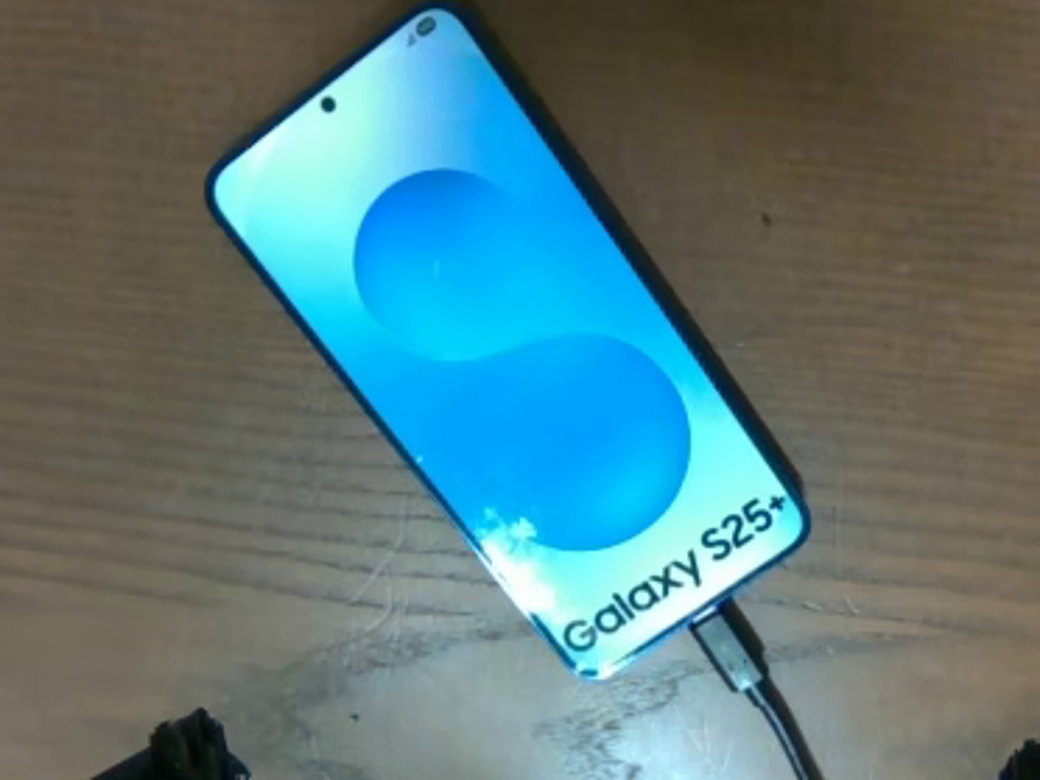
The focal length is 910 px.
In the real world, how long is the phone @ (x=415, y=211)?
A) 16 cm B) 11 cm
A

Please check if the phone @ (x=415, y=211)'s width goes beyond 15 cm.
A) No B) Yes
A

